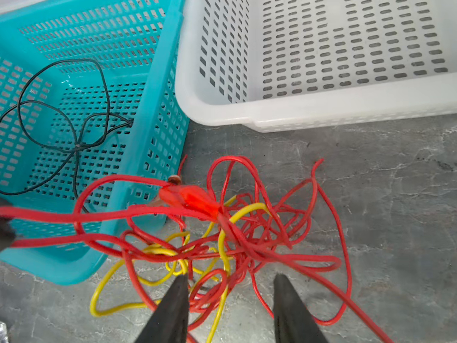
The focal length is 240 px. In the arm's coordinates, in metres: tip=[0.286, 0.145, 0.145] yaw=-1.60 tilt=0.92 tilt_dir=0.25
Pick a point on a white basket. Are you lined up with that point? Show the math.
White basket: at (314, 31)
Going straight down, the gripper lands at: (278, 272)
Offset right in the picture ~ 0.062 m
Offset up in the picture ~ 0.233 m
Picture right, in the arm's axes = (cos(yaw), sin(yaw)) = (cos(-1.60), sin(-1.60)) = (-0.029, -1.000)
Picture up, in the arm's axes = (-sin(yaw), cos(yaw)) = (1.000, -0.029)
Move = offset right * picture right + offset up * picture up = 0.062 * (-0.029, -1.000) + 0.233 * (1.000, -0.029) = (0.231, -0.069) m
New position = tip + move = (0.286, 0.145) + (0.231, -0.069) = (0.517, 0.076) m
Length of the move = sqrt(0.231**2 + (-0.069)**2) = 0.241 m
Lined up (within 0.02 m)? 0.241 >= 0.02, so no
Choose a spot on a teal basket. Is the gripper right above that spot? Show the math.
Teal basket: at (114, 23)
Going straight down, the gripper lands at: (278, 272)
Offset right in the picture ~ -0.164 m
Offset up in the picture ~ 0.256 m
Picture right, in the arm's axes = (cos(yaw), sin(yaw)) = (cos(-1.60), sin(-1.60)) = (-0.029, -1.000)
Picture up, in the arm's axes = (-sin(yaw), cos(yaw)) = (1.000, -0.029)
Move = offset right * picture right + offset up * picture up = -0.164 * (-0.029, -1.000) + 0.256 * (1.000, -0.029) = (0.261, 0.157) m
New position = tip + move = (0.286, 0.145) + (0.261, 0.157) = (0.547, 0.302) m
Length of the move = sqrt(0.261**2 + 0.157**2) = 0.305 m
Lined up (within 0.02 m)? 0.305 >= 0.02, so no
